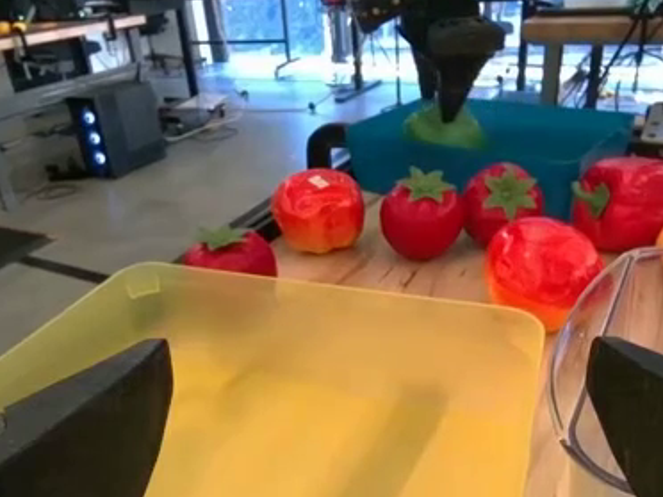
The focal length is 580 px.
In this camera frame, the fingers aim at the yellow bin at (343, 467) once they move down.
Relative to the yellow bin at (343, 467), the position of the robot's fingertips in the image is higher.
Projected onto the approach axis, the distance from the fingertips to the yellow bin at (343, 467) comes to 15 cm.
